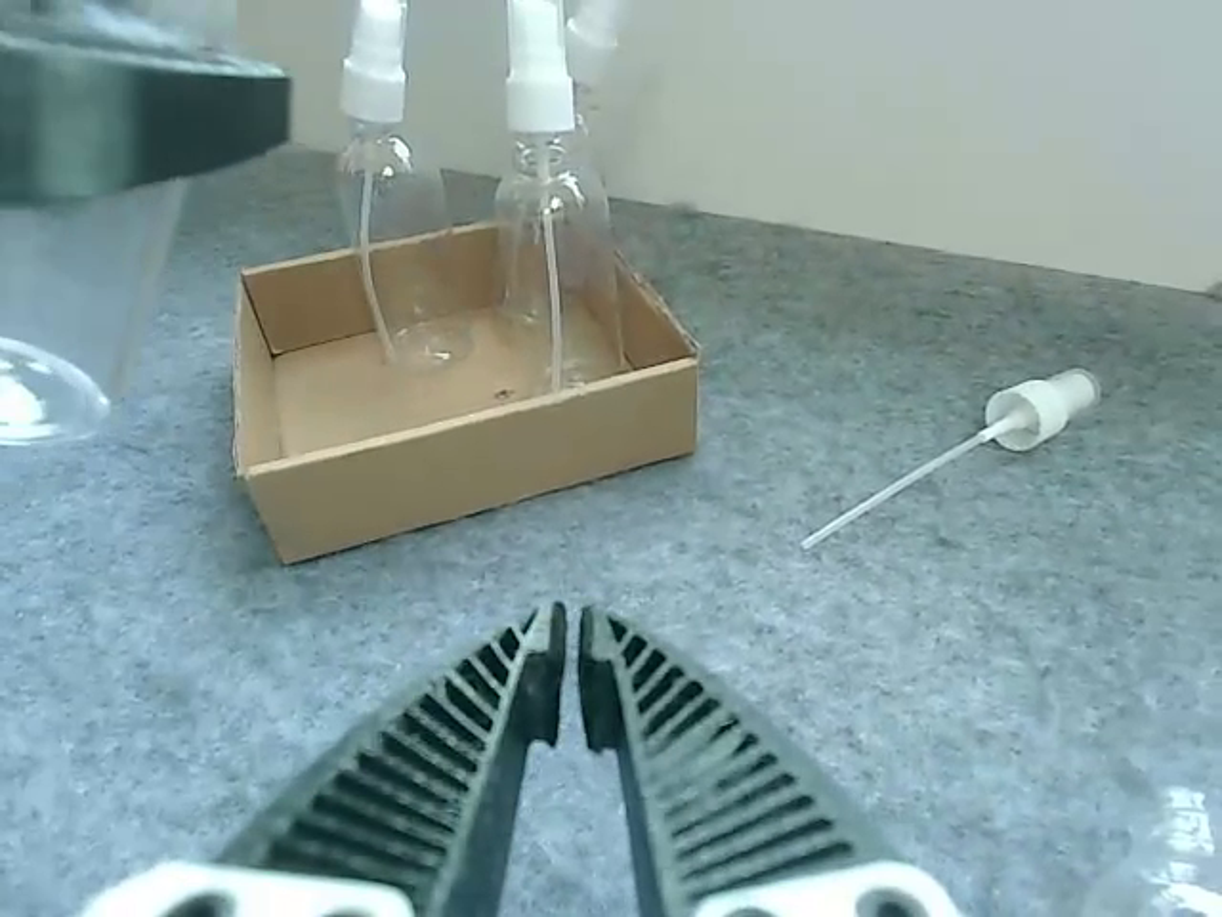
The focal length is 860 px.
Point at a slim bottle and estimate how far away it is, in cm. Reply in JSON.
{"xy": [554, 214], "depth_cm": 30.0}
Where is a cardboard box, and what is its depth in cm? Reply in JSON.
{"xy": [358, 449], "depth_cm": 26.8}
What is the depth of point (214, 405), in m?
0.367
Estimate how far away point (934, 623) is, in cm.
25.6
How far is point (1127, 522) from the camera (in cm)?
28.4
